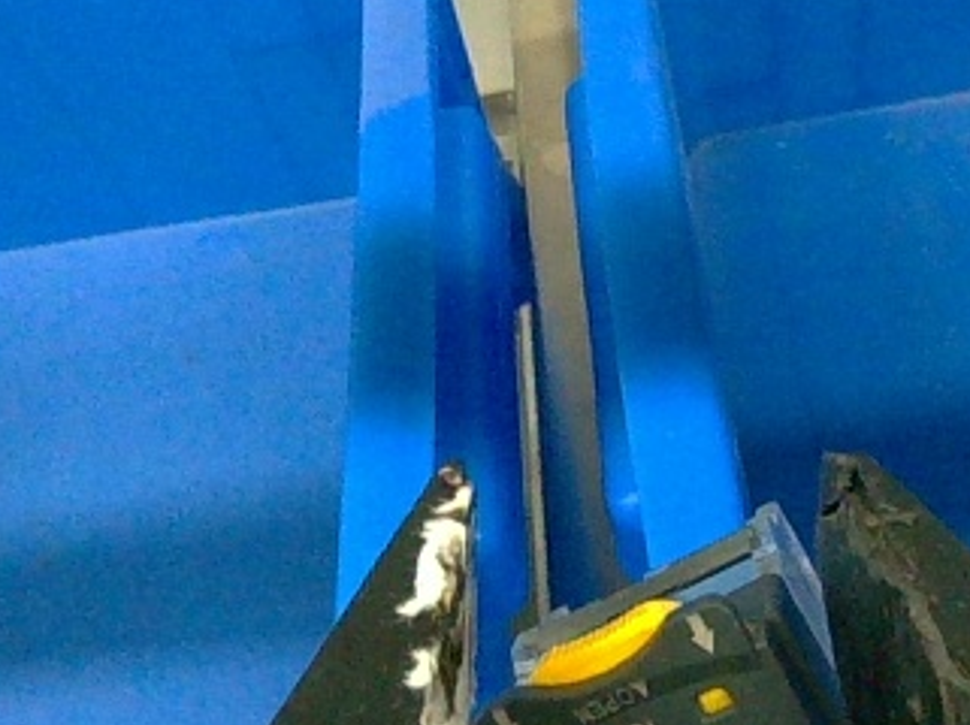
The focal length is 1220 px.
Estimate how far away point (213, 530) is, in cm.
37.7
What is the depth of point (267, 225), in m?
0.437
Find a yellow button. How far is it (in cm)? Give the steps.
Location: (624, 638)
Edge pixels: (530, 685), (666, 617)
Size in pixels = √((666 − 530)² + (685 − 617)²) = 152 px
True size ≈ 1.1 cm
Distance from the camera = focal length × true size / size in pixels = 1220 × 1.1 / 152 = 8.8 cm
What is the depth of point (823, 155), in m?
0.414
